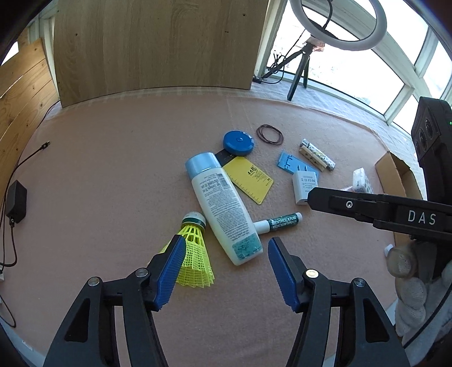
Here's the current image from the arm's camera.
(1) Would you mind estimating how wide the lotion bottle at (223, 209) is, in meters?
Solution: 0.046 m
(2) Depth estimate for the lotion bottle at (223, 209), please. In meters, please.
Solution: 0.191 m
